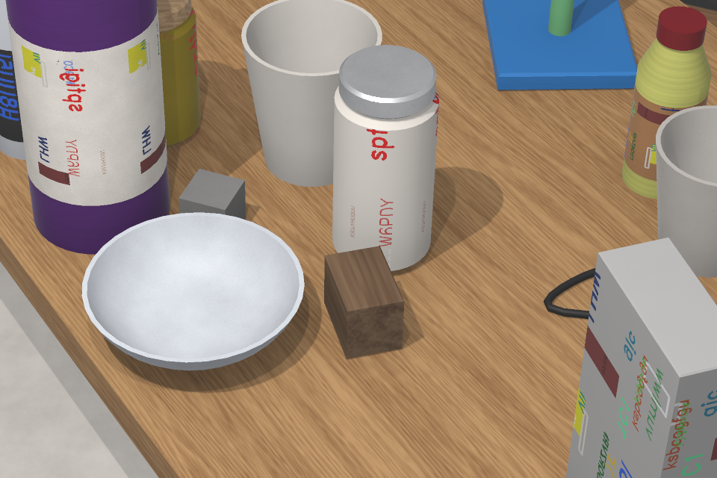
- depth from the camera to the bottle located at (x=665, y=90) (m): 1.138
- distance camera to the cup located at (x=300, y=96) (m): 1.135
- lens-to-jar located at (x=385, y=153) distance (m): 1.065
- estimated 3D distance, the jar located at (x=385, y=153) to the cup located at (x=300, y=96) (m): 0.095
